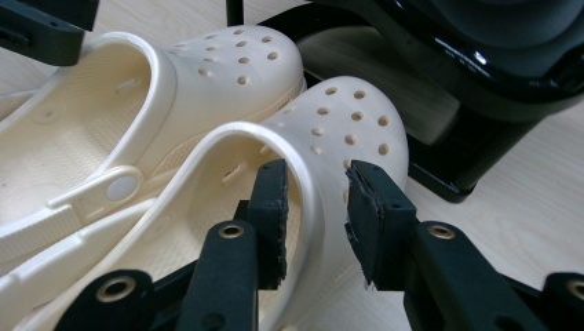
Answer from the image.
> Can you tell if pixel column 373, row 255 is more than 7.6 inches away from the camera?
no
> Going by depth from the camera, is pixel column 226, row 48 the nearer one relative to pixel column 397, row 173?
no
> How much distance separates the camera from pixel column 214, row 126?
Roughly 7 inches.
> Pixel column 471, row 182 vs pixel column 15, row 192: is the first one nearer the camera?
no
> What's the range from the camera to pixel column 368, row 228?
3 inches or so.
